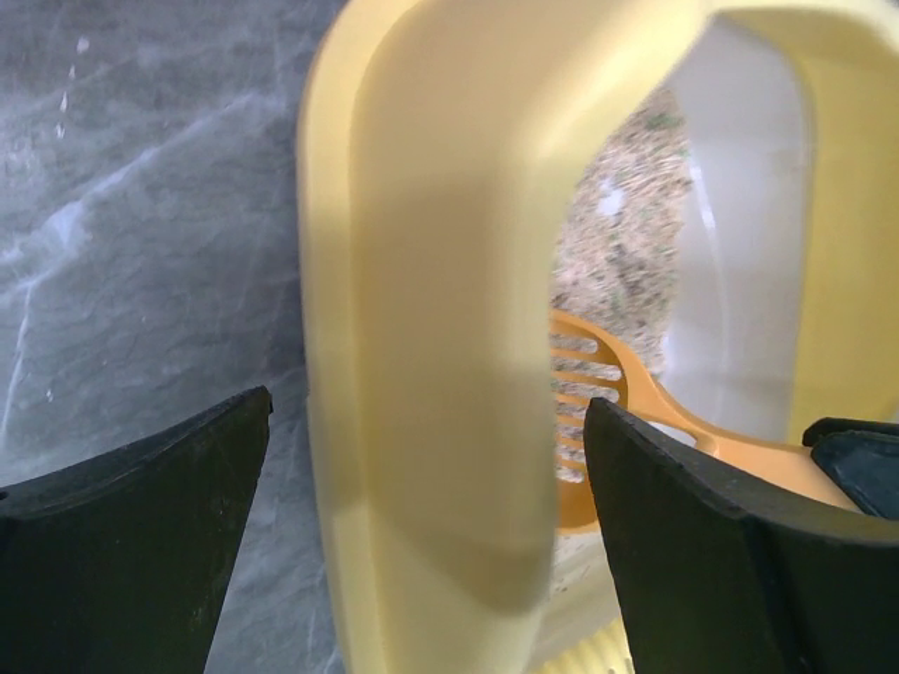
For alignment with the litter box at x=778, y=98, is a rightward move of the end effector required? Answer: yes
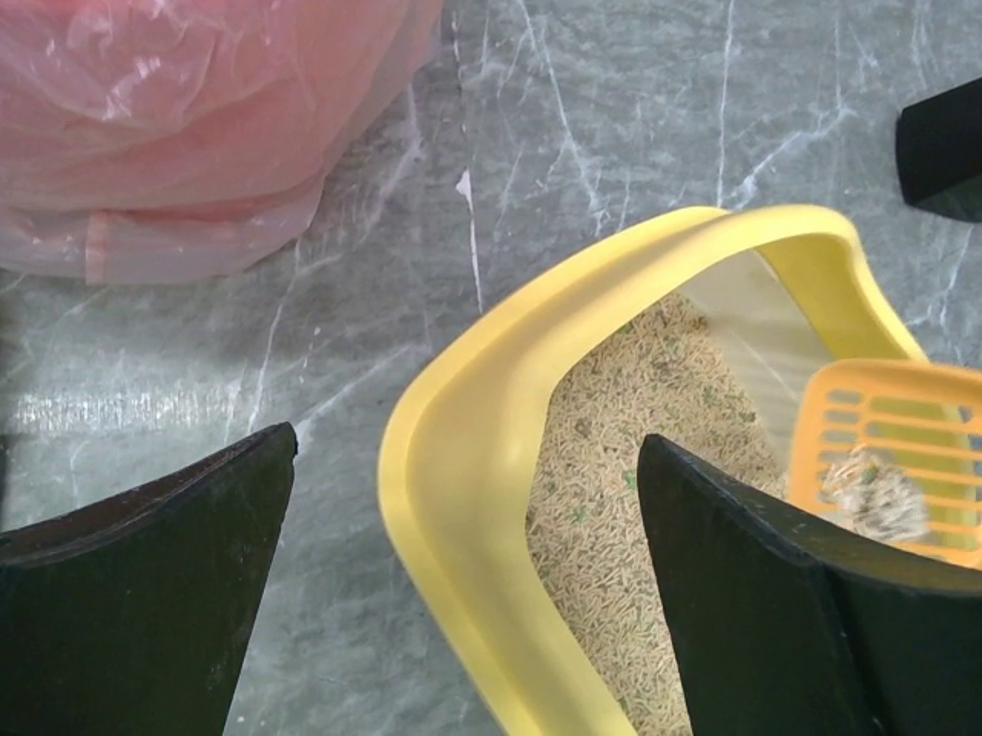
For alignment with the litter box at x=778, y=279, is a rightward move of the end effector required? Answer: yes
